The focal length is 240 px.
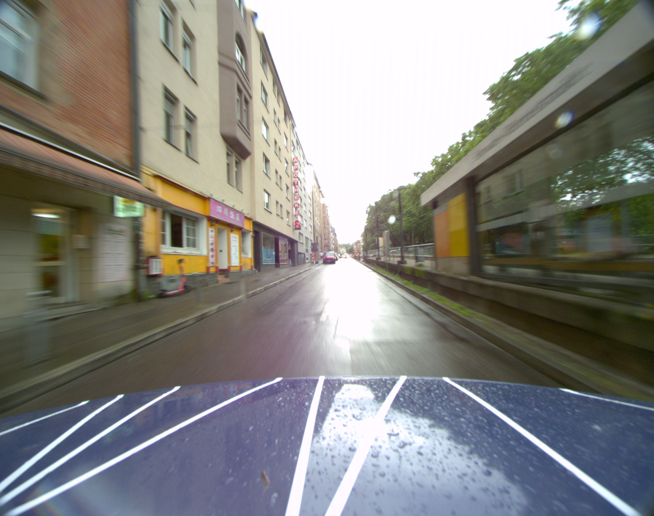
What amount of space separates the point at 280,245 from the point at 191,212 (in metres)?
16.3

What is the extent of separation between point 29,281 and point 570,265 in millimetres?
9218

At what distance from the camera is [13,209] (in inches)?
169

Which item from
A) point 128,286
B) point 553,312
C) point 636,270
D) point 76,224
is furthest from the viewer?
point 128,286

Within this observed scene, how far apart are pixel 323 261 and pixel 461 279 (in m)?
33.1

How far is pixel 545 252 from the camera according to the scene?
13.4 feet

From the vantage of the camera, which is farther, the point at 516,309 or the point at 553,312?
the point at 516,309

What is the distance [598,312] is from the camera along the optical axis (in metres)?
2.88

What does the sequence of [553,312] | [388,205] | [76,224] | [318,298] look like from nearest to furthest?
1. [553,312]
2. [76,224]
3. [318,298]
4. [388,205]

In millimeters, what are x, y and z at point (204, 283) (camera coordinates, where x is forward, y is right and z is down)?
(10136, -5207, 1089)

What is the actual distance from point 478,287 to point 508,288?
536mm

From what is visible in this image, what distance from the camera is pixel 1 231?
4125 mm

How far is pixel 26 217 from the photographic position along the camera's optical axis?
175 inches

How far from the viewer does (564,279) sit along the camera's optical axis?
378 centimetres

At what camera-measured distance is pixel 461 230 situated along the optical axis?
6.09 meters

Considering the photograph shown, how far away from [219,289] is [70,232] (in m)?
5.38

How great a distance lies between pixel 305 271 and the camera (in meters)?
20.8

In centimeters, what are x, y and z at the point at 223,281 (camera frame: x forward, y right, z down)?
(1153, -499, 115)

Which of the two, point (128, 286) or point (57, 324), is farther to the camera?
point (128, 286)

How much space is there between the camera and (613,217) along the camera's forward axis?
8.90 ft

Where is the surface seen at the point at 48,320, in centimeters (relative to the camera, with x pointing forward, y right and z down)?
(492, -581, 129)

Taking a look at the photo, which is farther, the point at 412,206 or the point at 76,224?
the point at 412,206

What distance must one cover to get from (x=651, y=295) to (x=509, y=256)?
9.38 ft
